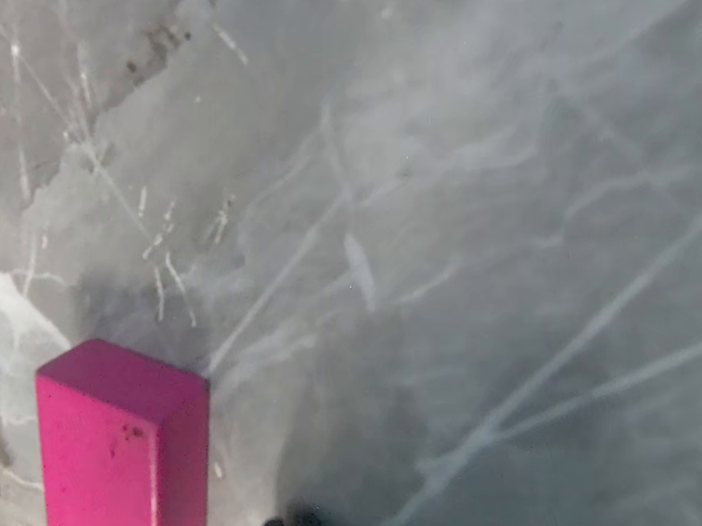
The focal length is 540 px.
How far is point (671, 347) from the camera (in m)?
0.065
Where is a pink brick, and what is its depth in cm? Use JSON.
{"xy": [124, 503], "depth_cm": 9.6}
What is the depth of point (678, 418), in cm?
6.6
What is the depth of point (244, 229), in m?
0.087
